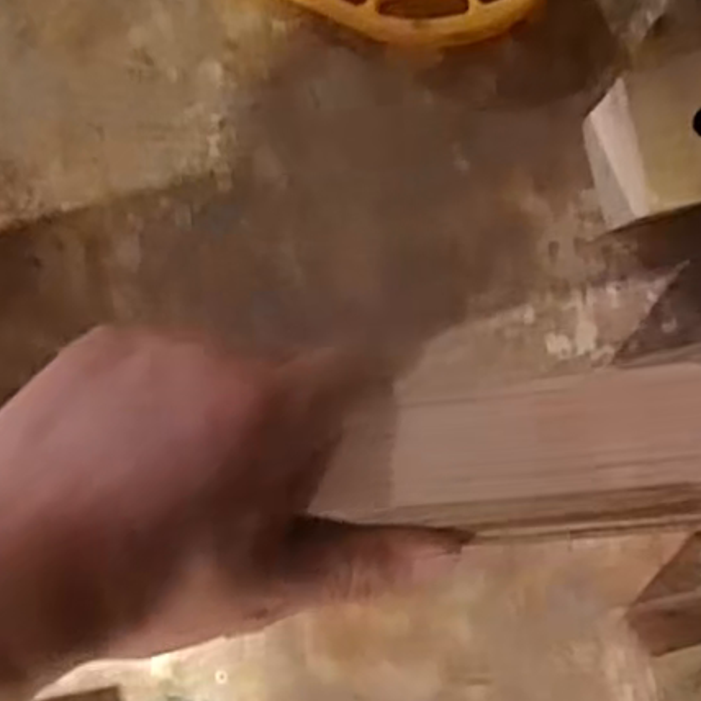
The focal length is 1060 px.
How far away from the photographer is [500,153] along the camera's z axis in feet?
1.29

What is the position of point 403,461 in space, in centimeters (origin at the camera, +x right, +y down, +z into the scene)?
(1.5, 3.2, 30.6)

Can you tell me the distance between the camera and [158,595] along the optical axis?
277 millimetres

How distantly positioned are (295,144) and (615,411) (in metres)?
0.17

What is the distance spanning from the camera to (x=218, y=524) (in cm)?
27.9

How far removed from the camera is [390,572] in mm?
313

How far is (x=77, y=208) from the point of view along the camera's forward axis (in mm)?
405

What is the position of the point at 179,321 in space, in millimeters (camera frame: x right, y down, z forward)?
(-65, -10, 404)

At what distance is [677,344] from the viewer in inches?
15.36

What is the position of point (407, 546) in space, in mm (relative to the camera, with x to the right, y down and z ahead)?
(17, 59, 313)

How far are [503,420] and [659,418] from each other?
1.69 inches

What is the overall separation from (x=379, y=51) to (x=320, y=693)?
24.3cm

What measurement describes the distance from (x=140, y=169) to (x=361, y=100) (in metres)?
0.09

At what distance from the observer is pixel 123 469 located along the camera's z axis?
27.9cm

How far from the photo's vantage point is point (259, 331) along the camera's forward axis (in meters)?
0.41

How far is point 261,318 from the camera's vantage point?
0.41 metres

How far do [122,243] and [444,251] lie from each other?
4.77 inches

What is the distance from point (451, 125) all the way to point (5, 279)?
0.583 ft
